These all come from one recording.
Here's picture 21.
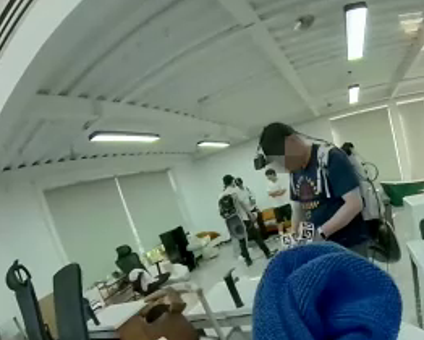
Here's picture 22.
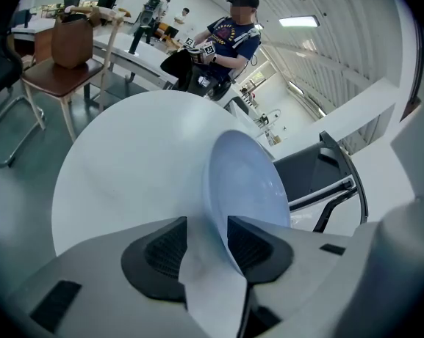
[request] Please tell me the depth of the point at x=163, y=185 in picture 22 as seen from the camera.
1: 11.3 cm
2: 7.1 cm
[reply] 1: 11.3 cm
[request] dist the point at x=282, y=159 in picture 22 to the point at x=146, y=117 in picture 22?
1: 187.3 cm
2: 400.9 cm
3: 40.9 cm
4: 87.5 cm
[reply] 4: 87.5 cm
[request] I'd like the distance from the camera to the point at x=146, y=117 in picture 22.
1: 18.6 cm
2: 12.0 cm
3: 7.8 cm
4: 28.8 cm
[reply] 2: 12.0 cm
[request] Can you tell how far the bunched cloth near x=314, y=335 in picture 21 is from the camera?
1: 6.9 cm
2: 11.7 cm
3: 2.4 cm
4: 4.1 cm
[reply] 1: 6.9 cm
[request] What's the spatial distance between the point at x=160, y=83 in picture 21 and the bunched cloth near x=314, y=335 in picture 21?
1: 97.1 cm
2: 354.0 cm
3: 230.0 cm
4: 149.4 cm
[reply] 2: 354.0 cm
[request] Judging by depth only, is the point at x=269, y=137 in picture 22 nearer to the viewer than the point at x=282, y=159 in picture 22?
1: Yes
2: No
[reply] 2: No
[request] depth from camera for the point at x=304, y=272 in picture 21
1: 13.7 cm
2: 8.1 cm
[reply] 2: 8.1 cm
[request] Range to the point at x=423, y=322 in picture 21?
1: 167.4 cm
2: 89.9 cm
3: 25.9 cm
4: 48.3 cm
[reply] 2: 89.9 cm
